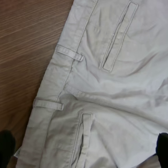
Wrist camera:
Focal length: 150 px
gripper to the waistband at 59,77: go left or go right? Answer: Pretty sure it's left.
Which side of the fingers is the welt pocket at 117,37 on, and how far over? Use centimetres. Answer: Probably 6.5 cm to the right.
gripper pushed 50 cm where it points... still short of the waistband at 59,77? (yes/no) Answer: No
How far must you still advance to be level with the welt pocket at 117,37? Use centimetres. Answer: It's 24.4 cm.
